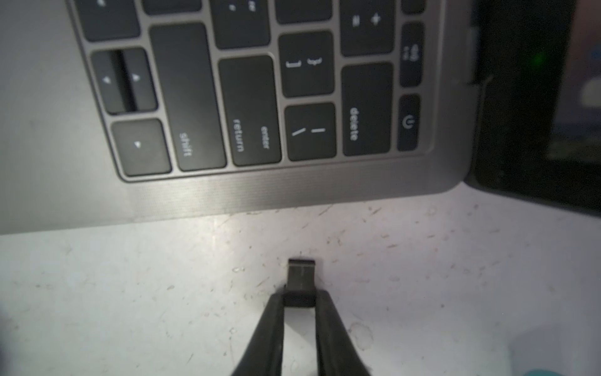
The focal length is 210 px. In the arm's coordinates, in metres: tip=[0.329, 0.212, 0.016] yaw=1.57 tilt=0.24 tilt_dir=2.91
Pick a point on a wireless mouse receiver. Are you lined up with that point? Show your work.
Wireless mouse receiver: at (301, 276)
Spot straight below the gripper: (298, 303)
Offset right in the image ≈ 0.001 m
Offset up in the image ≈ 0.013 m
Image right, in the arm's axes = (cos(yaw), sin(yaw)) = (cos(1.57), sin(1.57)) = (0.001, 1.000)
Image up, in the arm's axes = (-sin(yaw), cos(yaw)) = (-1.000, 0.001)
Move = offset right × image right + offset up × image up = 0.001 × (0.001, 1.000) + 0.013 × (-1.000, 0.001) = (-0.013, 0.001) m
Goal = tip + move = (0.329, 0.212) + (-0.013, 0.001) = (0.316, 0.213) m
Distance to move = √((-0.013)² + 0.001²) = 0.013 m
Lined up (within 0.02 m)? 0.013 < 0.02, so yes
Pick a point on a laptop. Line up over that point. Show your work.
Laptop: at (228, 192)
Spot straight below the gripper: (298, 303)
Offset right in the image ≈ -0.026 m
Offset up in the image ≈ 0.051 m
Image right, in the arm's axes = (cos(yaw), sin(yaw)) = (cos(1.57), sin(1.57)) = (0.001, 1.000)
Image up, in the arm's axes = (-sin(yaw), cos(yaw)) = (-1.000, 0.001)
Move = offset right × image right + offset up × image up = -0.026 × (0.001, 1.000) + 0.051 × (-1.000, 0.001) = (-0.051, -0.026) m
Goal = tip + move = (0.329, 0.212) + (-0.051, -0.026) = (0.278, 0.186) m
Distance to move = √((-0.051)² + (-0.026)²) = 0.057 m
Already lined up (within 0.02 m)? 0.057 ≥ 0.02, so no
